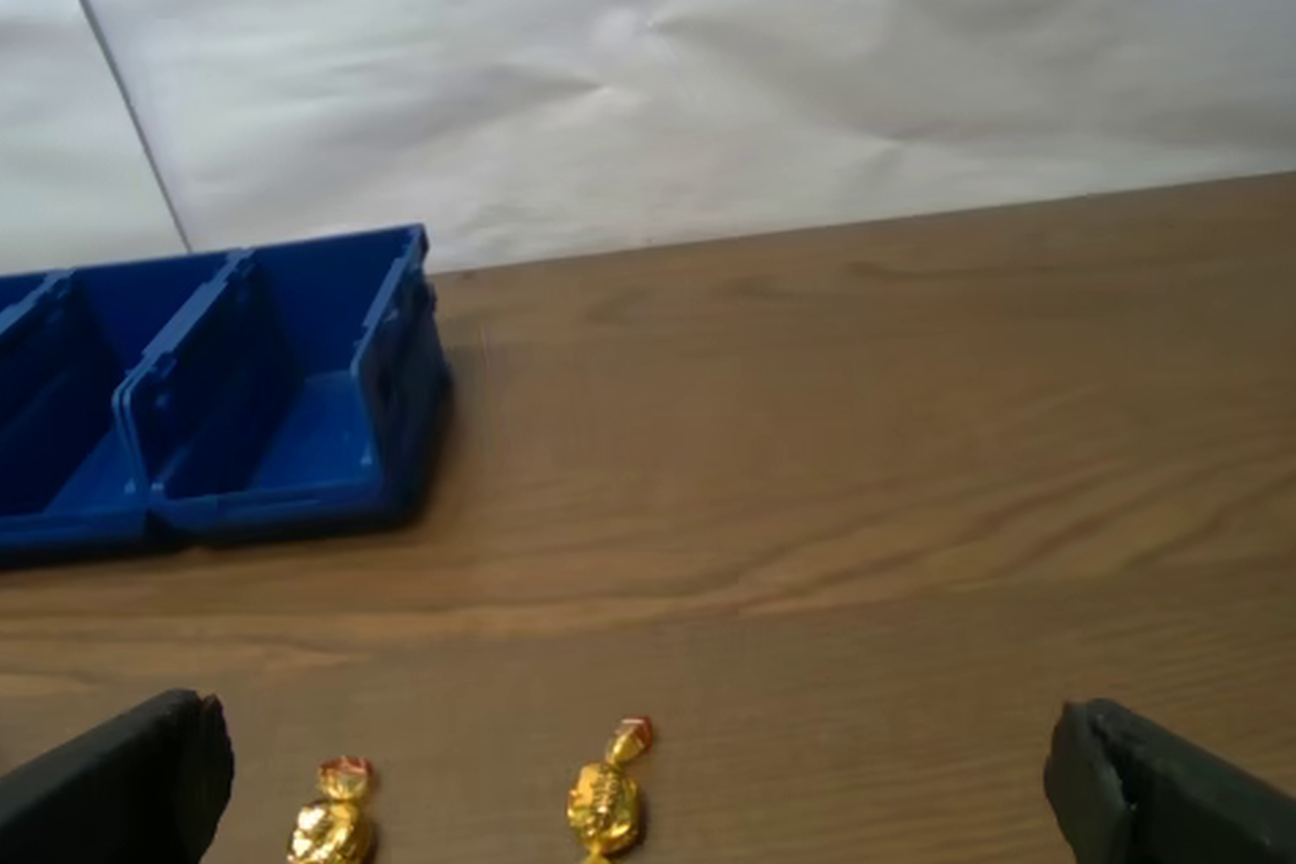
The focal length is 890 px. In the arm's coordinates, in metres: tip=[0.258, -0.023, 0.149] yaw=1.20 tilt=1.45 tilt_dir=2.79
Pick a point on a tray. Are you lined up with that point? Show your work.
Tray: pixel (126, 408)
Going straight down, the gripper lands: below the image
Offset right in the image ~ -0.223 m
Offset up in the image ~ 0.222 m
Image right, in the arm's axes = (cos(yaw), sin(yaw)) = (cos(1.20), sin(1.20)) = (0.362, 0.932)
Image up, in the arm's axes = (-sin(yaw), cos(yaw)) = (-0.932, 0.362)
Move = offset right * image right + offset up * image up = -0.223 * (0.362, 0.932) + 0.222 * (-0.932, 0.362) = (-0.288, -0.127) m
Target = tip + move = (0.258, -0.023) + (-0.288, -0.127) = (-0.030, -0.150) m
Length of the move = sqrt((-0.288)**2 + (-0.127)**2) = 0.315 m
Lined up (within 0.02 m)? 0.315 >= 0.02, so no
